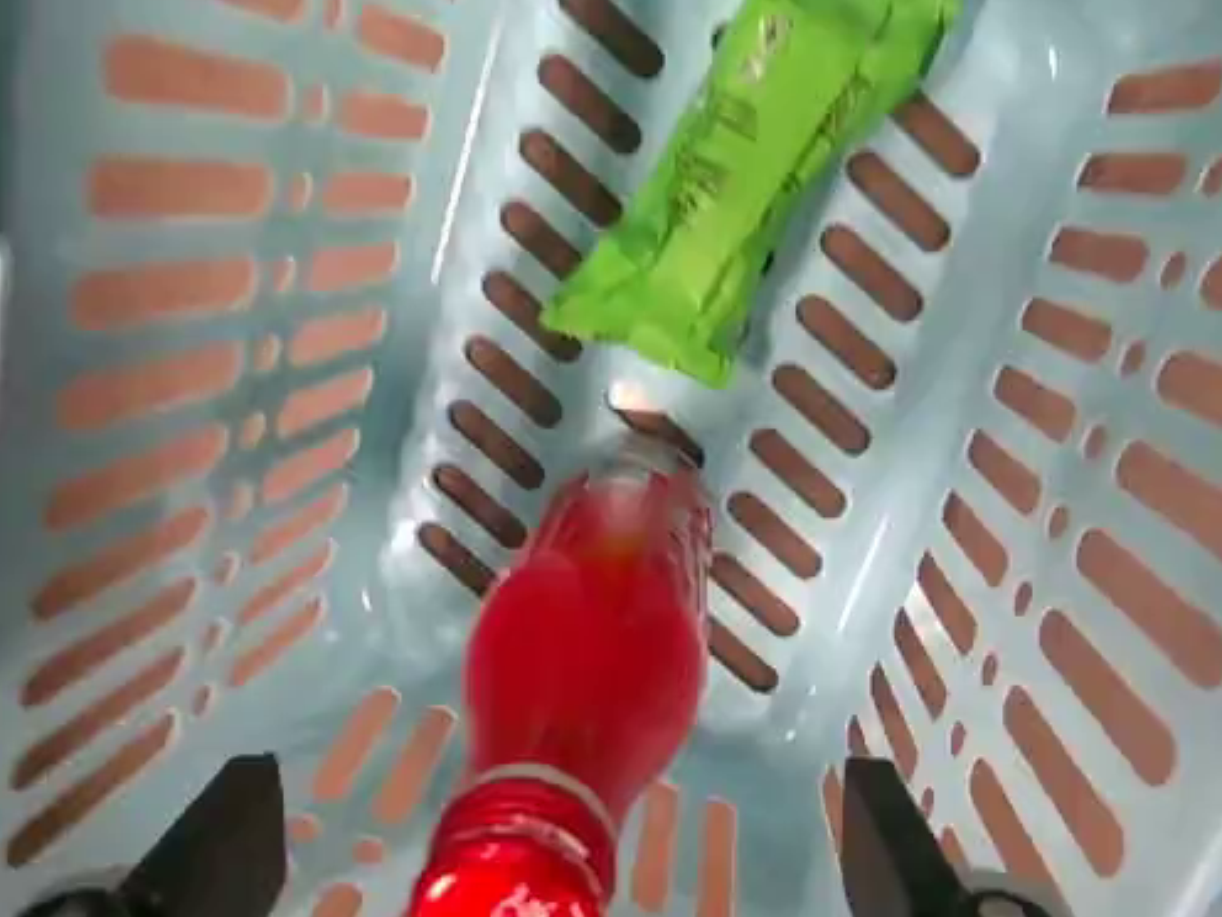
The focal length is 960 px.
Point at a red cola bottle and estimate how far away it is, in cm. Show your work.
Position in the image: (567, 701)
Edge pixels: (463, 707), (675, 755)
Size in the image = √((675 - 463)² + (755 - 707)²) = 217 px
Physical size ≈ 4.2 cm
Distance = focal length × physical size / size in the image = 960 × 4.2 / 217 = 18.6 cm
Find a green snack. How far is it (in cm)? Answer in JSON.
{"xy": [747, 146], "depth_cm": 23.4}
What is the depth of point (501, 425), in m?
0.307
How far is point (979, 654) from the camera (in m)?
0.227
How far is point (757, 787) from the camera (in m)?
0.307
